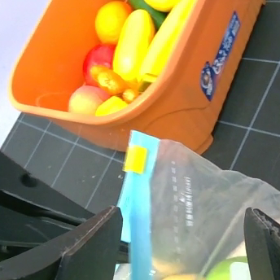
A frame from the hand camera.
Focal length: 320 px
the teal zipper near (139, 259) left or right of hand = left
